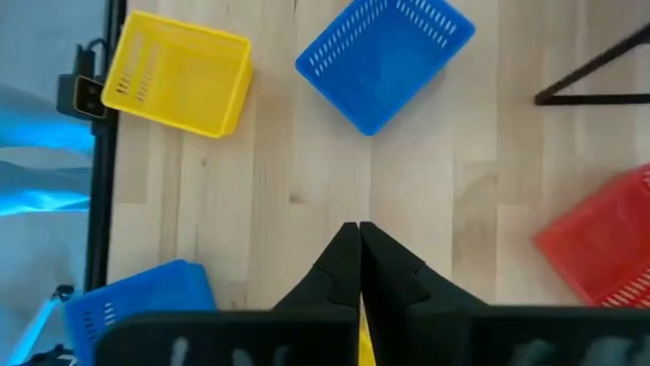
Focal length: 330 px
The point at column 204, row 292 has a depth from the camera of 37.1 cm.
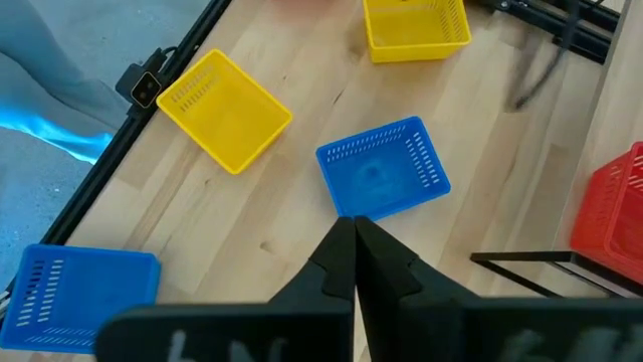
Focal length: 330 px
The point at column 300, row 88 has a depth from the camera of 51.0 cm.
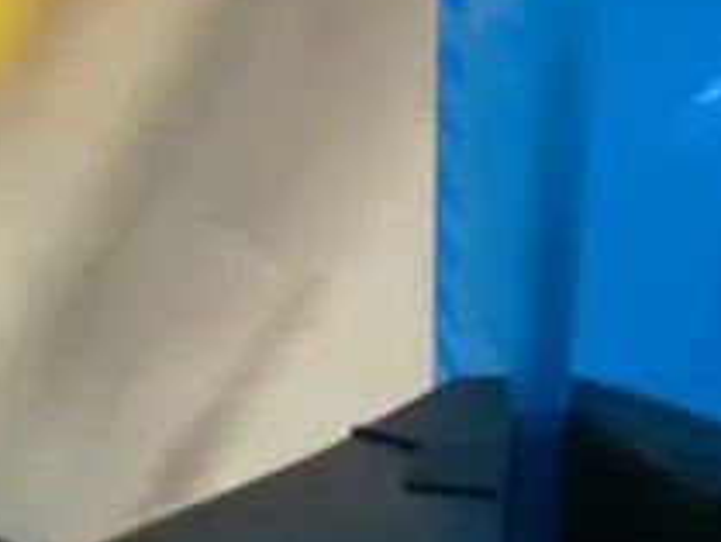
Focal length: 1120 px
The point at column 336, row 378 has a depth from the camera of 41.2 cm.
